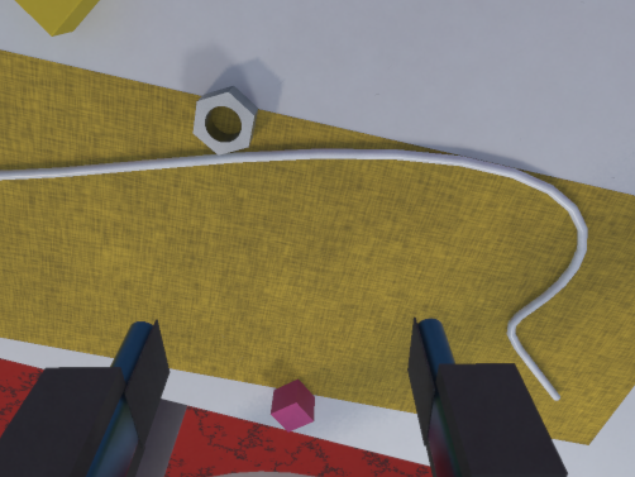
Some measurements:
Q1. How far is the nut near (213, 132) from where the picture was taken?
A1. 11.0 in

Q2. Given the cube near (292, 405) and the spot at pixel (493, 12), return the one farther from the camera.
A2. The cube near (292, 405)

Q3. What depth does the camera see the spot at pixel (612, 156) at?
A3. 11.4 in

